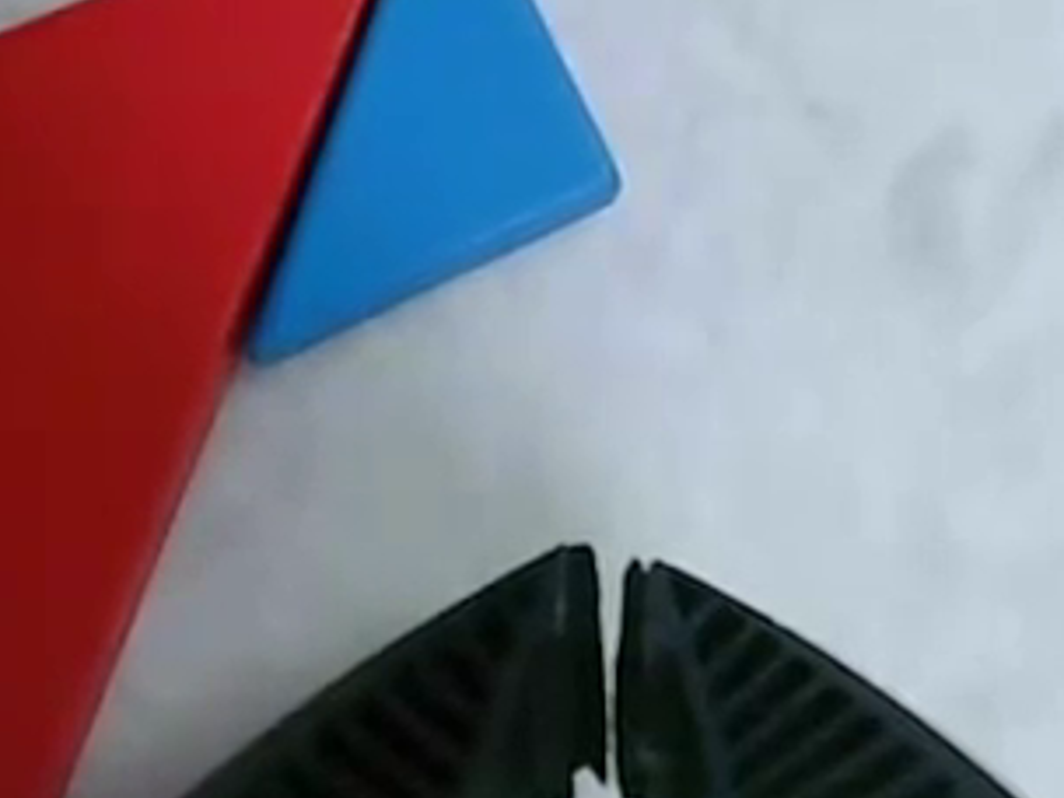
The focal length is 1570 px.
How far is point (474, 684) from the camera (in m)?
0.121
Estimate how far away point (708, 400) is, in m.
0.195
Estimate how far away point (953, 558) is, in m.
0.196
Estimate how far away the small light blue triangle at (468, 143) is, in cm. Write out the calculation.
True span ≈ 3.3 cm
Edges: (340, 95), (611, 198)
Span in the image = √((611 − 340)² + (198 − 95)²) = 290 px
Distance = focal length × true span / span in the image = 1570 × 3.3 / 290 = 17.9 cm
